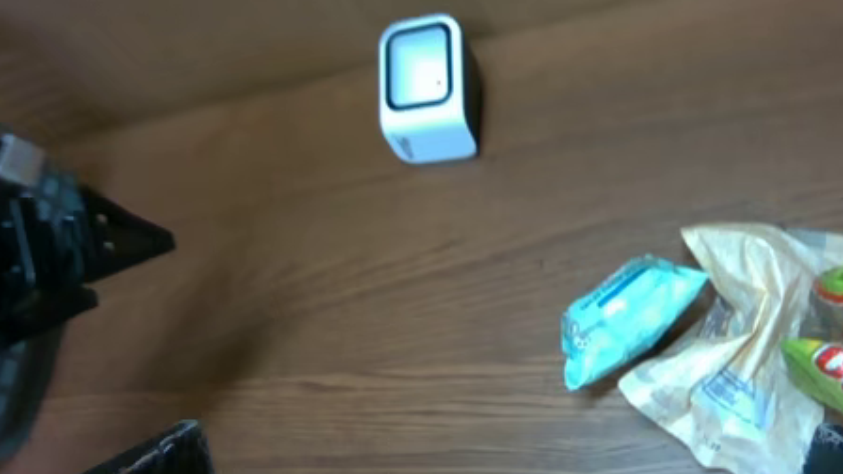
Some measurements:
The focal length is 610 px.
(1) With respect to the picture, does the beige packet seen at (717, 394) head down or up to reach the teal packet seen at (616, 320)?
Solution: up
(2) Is the width of the teal packet seen at (616, 320) larger than 0.081 m?
Solution: no
